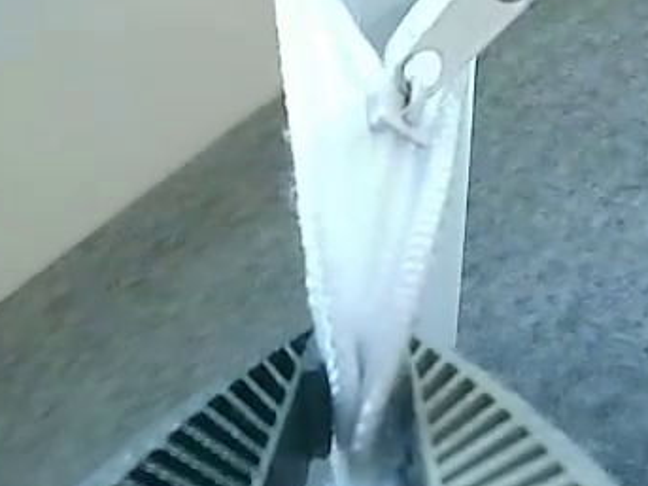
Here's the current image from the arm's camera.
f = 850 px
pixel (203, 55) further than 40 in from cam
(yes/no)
no
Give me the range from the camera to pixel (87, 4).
19.2 in
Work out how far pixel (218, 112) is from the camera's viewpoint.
21.6 in
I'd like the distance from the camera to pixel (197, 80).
21.0 in
